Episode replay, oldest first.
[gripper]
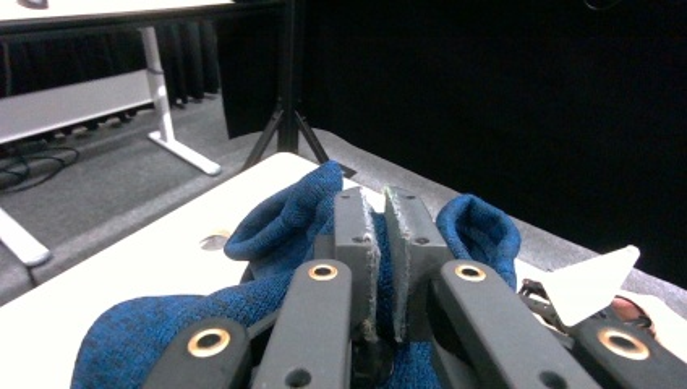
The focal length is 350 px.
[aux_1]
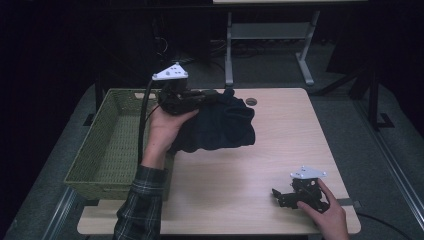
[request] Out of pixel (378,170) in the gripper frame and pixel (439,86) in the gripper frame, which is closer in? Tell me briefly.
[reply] It's pixel (439,86) in the gripper frame.
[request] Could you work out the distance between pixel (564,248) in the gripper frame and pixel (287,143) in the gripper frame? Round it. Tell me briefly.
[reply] Straight line: 4 ft.
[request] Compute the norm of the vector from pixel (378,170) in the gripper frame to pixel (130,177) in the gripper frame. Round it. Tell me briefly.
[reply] Estimated: 4 ft.
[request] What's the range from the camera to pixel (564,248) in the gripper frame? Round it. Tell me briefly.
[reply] It's roughly 5 ft from the lens.
